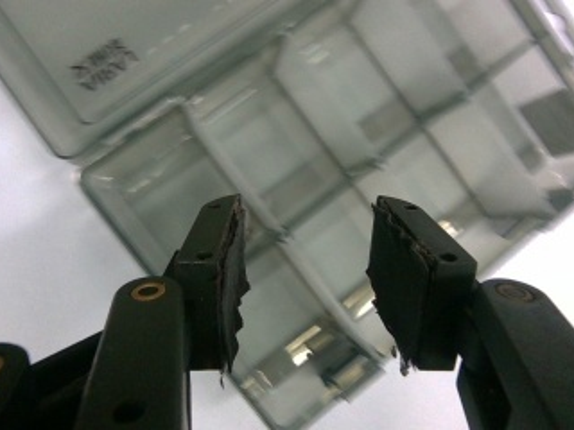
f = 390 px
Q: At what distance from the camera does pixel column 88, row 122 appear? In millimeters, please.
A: Roughly 152mm from the viewpoint.
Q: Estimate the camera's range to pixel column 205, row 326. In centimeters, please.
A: Depth: 7.4cm.
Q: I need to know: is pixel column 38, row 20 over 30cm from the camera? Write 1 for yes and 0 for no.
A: 0
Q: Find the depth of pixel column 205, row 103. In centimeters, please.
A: That's 17.9cm.
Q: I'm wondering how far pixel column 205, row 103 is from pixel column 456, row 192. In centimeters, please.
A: roughly 13.4cm
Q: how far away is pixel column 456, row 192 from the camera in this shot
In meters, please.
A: It's 0.203m away.
